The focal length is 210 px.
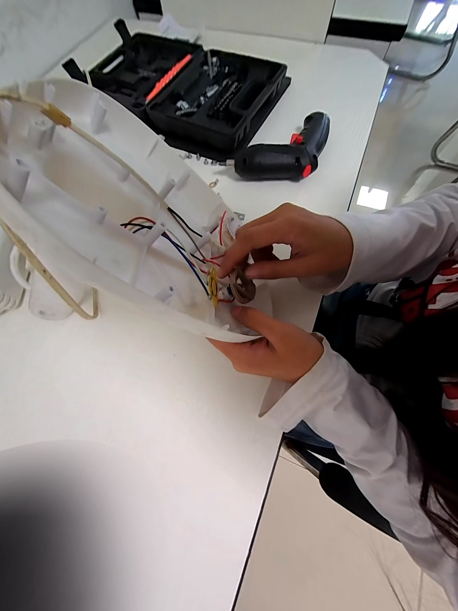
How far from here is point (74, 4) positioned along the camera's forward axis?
1.612 ft

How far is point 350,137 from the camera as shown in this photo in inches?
25.41

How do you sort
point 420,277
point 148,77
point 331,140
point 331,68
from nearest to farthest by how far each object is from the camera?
point 420,277
point 148,77
point 331,68
point 331,140

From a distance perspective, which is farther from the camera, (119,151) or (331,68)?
(331,68)

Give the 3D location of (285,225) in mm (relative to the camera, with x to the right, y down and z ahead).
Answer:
(46, -65, 175)

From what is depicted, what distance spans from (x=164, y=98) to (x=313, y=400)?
49.9 cm

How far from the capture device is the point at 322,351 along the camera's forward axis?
0.19 m

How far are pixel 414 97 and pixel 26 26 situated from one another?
257.8 cm

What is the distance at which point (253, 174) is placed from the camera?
0.32 metres

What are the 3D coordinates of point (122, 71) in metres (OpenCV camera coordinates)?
(-0.202, -0.444, 0.406)

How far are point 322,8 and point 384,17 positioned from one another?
97.6 cm

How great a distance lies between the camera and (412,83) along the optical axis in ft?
5.40

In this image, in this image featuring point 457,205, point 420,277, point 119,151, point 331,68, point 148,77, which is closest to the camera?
point 119,151

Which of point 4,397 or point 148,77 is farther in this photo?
point 148,77

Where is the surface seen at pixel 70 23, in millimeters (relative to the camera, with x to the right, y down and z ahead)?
(-370, -659, 501)

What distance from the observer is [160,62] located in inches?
17.53

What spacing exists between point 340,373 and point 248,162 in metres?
0.30

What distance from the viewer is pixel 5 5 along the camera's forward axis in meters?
0.40

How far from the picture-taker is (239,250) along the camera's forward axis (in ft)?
0.59

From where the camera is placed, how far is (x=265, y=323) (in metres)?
0.18

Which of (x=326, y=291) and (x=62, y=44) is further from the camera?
(x=62, y=44)

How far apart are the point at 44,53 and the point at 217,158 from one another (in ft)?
1.74

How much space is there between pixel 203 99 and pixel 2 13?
1.343ft
